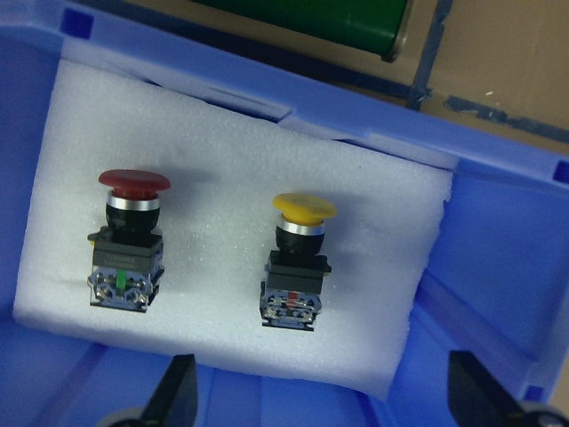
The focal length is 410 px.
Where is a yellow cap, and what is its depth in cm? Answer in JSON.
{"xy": [303, 209], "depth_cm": 23.8}
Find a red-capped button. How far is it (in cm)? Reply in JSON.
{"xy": [131, 184], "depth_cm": 22.7}
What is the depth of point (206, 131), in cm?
25.5
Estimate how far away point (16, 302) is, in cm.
26.7
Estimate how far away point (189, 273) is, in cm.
27.1
